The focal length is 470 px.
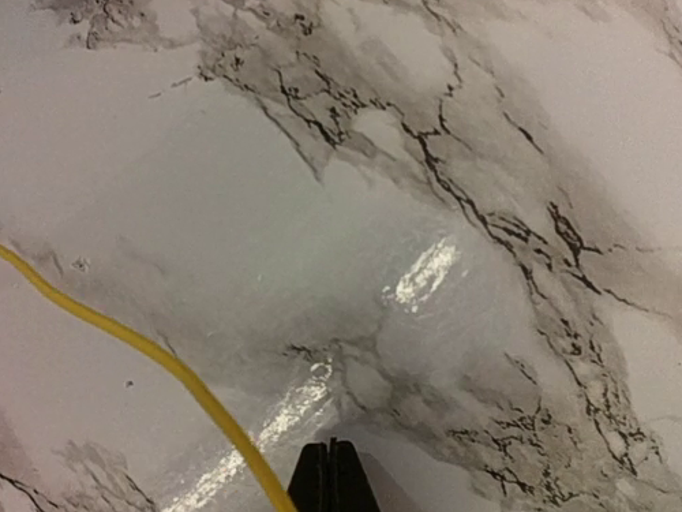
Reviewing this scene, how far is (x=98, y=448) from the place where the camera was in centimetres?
10.2

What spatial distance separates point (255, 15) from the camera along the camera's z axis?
0.120m

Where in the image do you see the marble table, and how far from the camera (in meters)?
(513, 174), 0.107 meters

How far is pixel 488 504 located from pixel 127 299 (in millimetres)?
99

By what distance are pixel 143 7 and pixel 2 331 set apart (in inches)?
4.22

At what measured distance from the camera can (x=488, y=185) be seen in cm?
10.7

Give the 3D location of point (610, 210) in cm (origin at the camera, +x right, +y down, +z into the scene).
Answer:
(6.7, -1.0, 10.4)

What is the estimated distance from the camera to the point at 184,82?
118 mm

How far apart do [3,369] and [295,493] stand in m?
0.094

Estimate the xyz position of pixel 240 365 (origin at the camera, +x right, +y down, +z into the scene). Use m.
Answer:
(-0.023, 0.025, 0.104)

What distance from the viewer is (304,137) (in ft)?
0.369

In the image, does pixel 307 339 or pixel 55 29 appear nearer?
pixel 307 339

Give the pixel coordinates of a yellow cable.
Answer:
(107, 324)

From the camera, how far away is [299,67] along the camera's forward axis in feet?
0.380

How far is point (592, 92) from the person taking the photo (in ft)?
0.360

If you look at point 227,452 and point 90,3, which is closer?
point 227,452

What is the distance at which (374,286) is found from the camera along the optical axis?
0.105 metres

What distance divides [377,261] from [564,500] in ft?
0.243
